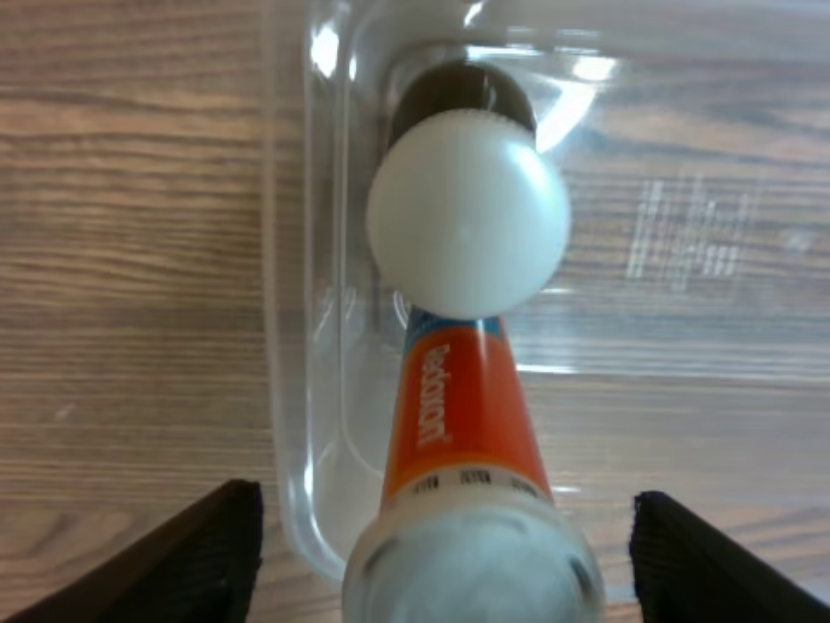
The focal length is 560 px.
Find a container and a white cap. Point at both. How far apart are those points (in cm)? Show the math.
Container: pixel (756, 331), depth ≈ 21.3 cm
White cap: pixel (467, 213), depth ≈ 7.6 cm
Gap across the image ≈ 11.7 cm
Depth gap = 21.3 − 7.6 = 13.7 cm
Straight-line distance = √(gap across the image² + depth gap²) = √(11.7² + 13.7²) = 18.0 cm
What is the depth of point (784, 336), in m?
0.21
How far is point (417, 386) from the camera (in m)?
0.10
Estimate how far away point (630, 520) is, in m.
0.24
